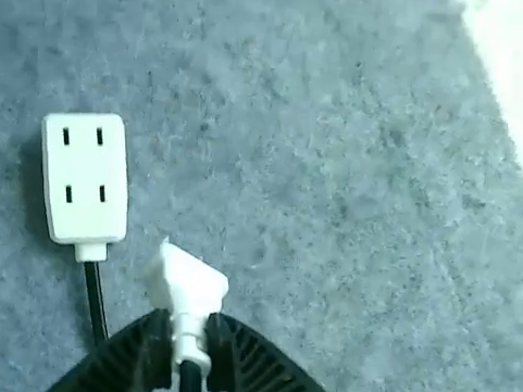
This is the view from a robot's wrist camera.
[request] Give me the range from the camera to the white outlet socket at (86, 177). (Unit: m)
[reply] ~0.179 meters
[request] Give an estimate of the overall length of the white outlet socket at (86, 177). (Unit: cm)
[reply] ~4.8 centimeters
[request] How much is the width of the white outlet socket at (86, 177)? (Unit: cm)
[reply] ~2.9 centimeters
